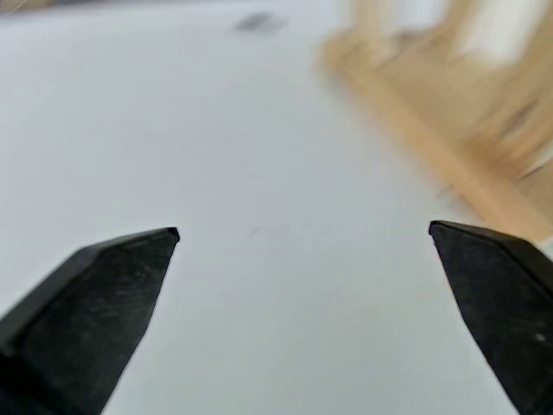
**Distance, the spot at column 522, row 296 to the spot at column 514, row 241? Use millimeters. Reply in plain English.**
Roughly 16 mm in a straight line.

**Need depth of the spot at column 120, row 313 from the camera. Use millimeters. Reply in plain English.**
Estimated at 69 mm.

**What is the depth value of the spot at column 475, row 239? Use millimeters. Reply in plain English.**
75 mm, roughly.

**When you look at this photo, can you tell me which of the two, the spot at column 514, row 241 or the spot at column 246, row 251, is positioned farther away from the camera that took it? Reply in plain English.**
That would be the spot at column 246, row 251.

